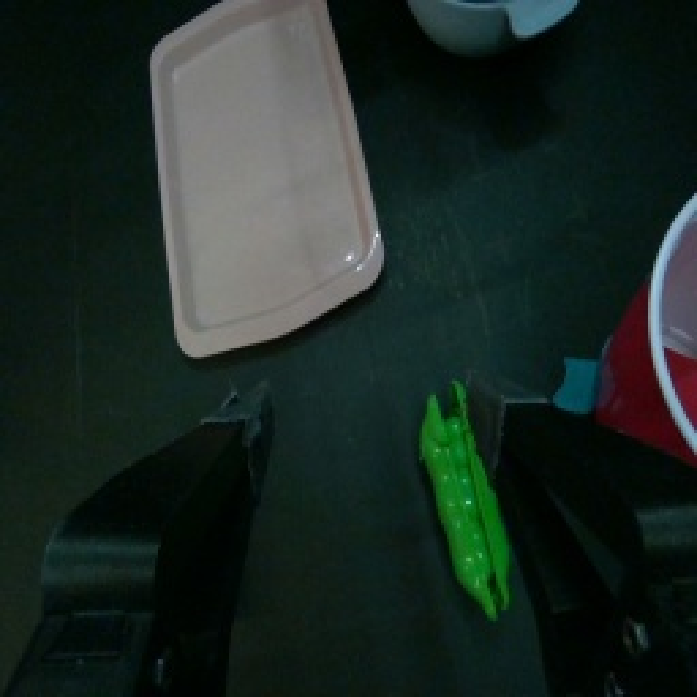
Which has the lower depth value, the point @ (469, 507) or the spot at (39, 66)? The point @ (469, 507)
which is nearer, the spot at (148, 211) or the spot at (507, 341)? The spot at (507, 341)
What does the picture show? Two black gripper fingers reach over a dark surface holding a toy pea pod, a shallow tray, part of a white-rimmed container and part of a bowl-like object.
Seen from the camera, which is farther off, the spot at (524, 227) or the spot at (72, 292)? The spot at (72, 292)
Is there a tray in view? Yes, there is.
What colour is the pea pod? The pea pod is bright green.
